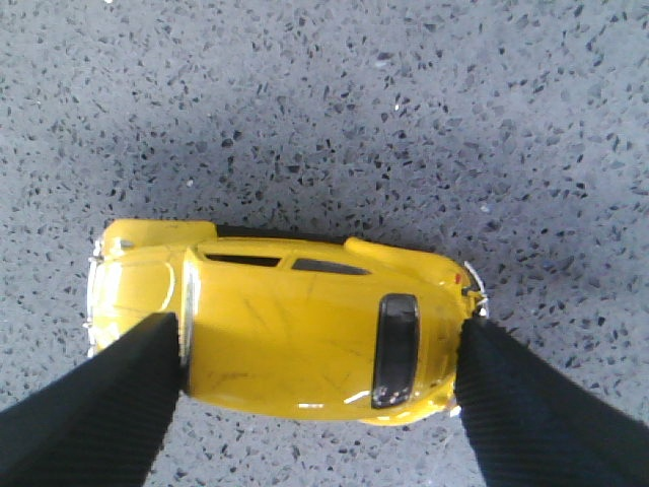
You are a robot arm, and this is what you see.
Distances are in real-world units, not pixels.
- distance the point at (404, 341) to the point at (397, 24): 3.6 in.
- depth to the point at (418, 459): 5.6 in.
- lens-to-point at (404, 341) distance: 4.1 in.
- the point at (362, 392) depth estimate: 4.1 in.
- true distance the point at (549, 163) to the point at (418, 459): 3.5 in.
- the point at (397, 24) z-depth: 5.6 in.
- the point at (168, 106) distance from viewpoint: 6.1 in.
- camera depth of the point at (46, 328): 6.3 in.
